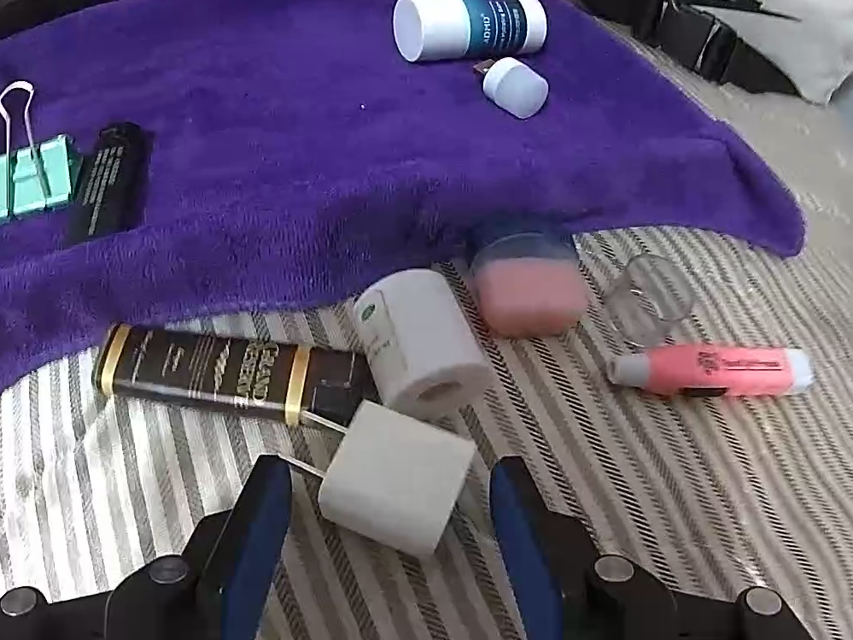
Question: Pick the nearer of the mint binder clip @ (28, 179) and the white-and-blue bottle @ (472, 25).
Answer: the mint binder clip

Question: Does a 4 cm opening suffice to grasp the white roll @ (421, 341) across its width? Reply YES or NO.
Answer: YES

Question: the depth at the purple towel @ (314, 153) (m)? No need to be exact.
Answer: around 0.19 m

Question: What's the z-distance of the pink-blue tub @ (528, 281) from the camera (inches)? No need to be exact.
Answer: around 6 in

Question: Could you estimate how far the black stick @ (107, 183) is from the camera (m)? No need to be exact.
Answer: around 0.17 m

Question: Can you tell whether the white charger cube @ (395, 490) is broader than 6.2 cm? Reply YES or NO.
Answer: NO

